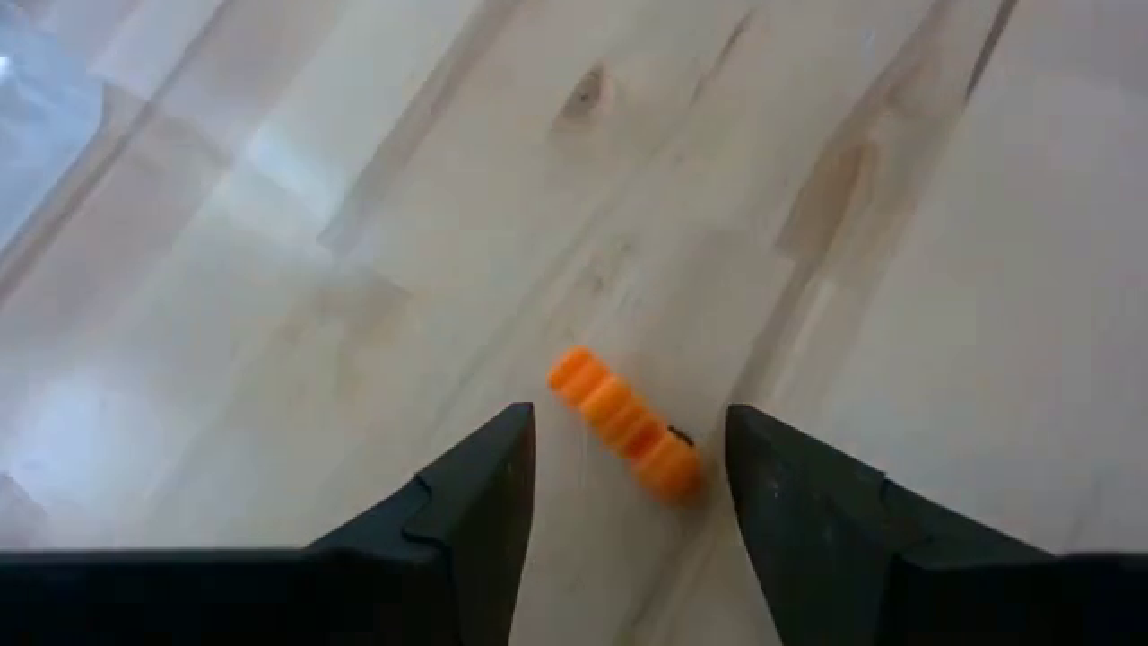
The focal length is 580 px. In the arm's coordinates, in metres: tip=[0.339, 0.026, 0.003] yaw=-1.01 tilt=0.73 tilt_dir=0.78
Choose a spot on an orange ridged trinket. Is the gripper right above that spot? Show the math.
Orange ridged trinket: pixel (621, 426)
Where the gripper would land: (634, 432)
Error right in the picture ≈ -0.002 m
Error up in the picture ≈ 0.001 m
Picture right, in the arm's axes = (cos(yaw), sin(yaw)) = (cos(-1.01), sin(-1.01)) = (0.532, -0.847)
Picture up, in the arm's axes = (-sin(yaw), cos(yaw)) = (0.847, 0.532)
Move = error right × picture right + error up × picture up = -0.002 × (0.532, -0.847) + 0.001 × (0.847, 0.532) = (0.000, 0.002) m
New position = tip + move = (0.339, 0.026) + (0.000, 0.002) = (0.339, 0.028) m
Distance to move = √(0.000² + 0.002²) = 0.002 m
Lined up (within 0.02 m)? 0.002 < 0.02, so yes
